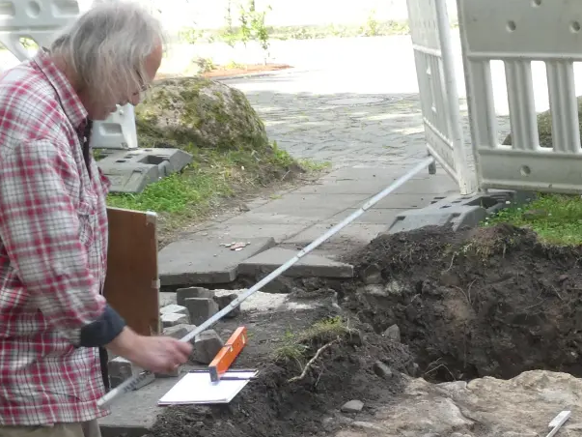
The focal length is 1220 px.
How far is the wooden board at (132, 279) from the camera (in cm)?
363.7
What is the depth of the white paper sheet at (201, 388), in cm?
464.8
